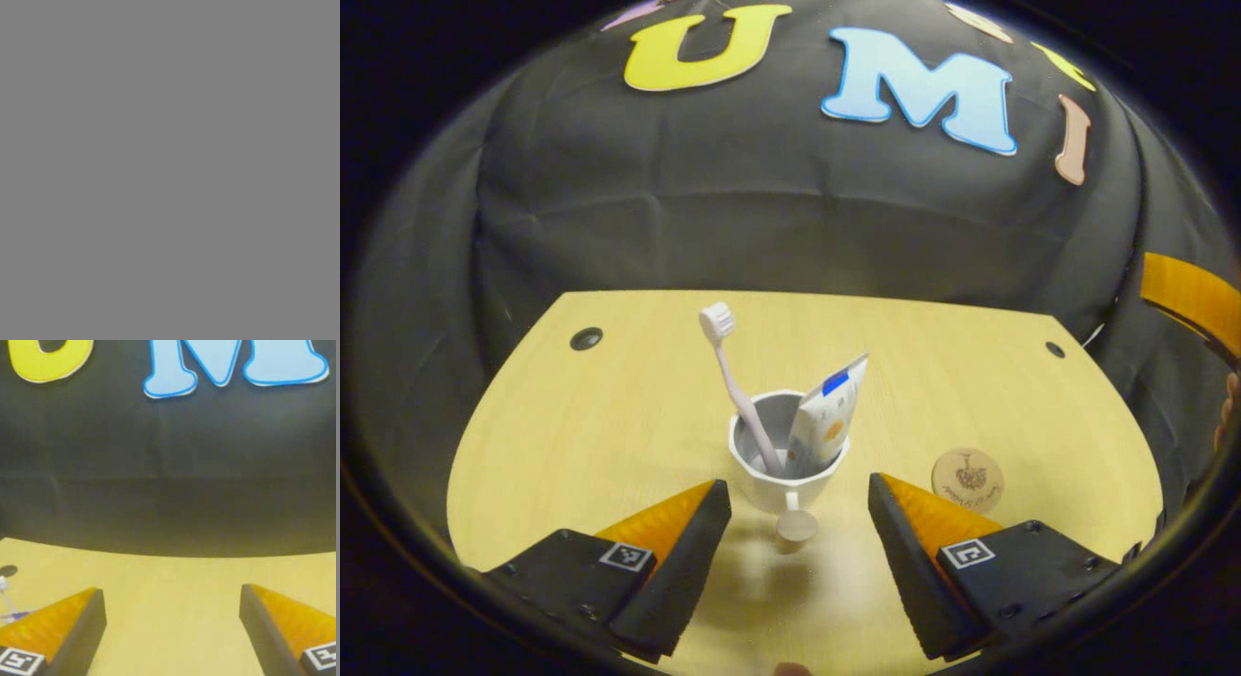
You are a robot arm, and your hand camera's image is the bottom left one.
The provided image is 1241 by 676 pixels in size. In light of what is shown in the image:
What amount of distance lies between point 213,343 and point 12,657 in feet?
1.857

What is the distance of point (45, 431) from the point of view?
653mm

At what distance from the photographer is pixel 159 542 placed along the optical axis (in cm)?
68.7

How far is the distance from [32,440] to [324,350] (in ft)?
2.333

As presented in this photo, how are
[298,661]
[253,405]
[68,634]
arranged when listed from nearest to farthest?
[298,661]
[68,634]
[253,405]

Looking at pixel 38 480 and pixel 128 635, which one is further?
pixel 38 480

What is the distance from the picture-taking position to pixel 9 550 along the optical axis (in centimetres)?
67.5

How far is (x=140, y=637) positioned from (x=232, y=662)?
14.5cm

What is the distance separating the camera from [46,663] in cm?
7.9

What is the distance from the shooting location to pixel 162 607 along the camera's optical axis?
0.468 meters

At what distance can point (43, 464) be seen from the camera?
0.697 metres

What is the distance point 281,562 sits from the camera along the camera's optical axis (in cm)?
52.7

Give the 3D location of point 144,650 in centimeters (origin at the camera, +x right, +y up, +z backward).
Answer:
(-3.5, -24.3, -38.0)

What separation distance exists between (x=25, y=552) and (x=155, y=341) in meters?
0.640

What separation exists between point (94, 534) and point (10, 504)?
0.309 metres

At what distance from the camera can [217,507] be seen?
593 millimetres

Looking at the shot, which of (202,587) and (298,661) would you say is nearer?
(298,661)

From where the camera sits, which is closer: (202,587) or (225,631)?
(225,631)

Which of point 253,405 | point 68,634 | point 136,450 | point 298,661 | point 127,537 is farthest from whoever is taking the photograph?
point 127,537

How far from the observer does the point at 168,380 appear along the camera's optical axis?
51.6 centimetres

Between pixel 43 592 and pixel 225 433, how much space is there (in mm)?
504

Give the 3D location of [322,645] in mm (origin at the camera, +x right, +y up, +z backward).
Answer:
(53, -59, -81)

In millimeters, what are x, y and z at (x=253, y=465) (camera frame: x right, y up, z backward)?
(164, 89, -526)
